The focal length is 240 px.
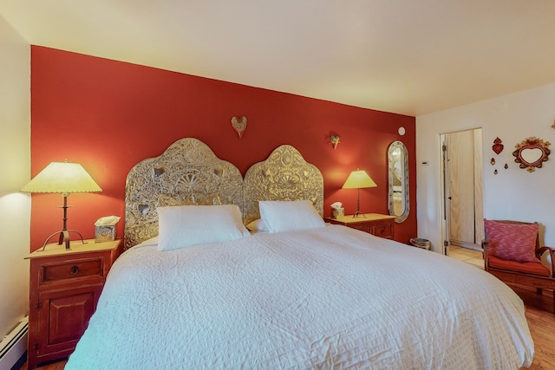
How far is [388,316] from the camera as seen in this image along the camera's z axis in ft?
3.10

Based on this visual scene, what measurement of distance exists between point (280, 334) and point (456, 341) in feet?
2.61

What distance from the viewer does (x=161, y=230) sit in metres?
1.88

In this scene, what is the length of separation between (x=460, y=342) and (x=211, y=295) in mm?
1098

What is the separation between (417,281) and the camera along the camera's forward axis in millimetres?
1172

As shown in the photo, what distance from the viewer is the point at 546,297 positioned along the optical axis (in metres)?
2.55

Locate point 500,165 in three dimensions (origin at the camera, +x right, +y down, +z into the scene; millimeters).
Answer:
(2963, -265, 3127)

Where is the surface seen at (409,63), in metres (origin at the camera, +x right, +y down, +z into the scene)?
(1.25, -1.15, 2.23)

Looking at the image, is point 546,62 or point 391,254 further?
point 546,62

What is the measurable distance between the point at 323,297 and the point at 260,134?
223 cm

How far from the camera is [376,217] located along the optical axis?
10.6ft

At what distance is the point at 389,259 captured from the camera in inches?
57.4

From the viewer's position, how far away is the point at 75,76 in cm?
209

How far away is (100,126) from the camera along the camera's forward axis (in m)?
2.17

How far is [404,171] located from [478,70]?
6.17 ft

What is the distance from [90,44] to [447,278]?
3022mm

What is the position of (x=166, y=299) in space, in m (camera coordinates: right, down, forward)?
(-0.49, 0.50, 1.03)

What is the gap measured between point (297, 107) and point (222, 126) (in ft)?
3.46

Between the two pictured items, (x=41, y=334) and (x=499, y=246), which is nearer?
(x=41, y=334)

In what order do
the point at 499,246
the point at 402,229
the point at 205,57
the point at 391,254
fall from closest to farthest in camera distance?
the point at 391,254
the point at 205,57
the point at 499,246
the point at 402,229

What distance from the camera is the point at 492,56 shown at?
6.88 feet

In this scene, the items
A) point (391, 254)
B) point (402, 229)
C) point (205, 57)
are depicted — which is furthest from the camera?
point (402, 229)

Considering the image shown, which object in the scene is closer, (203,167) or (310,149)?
(203,167)
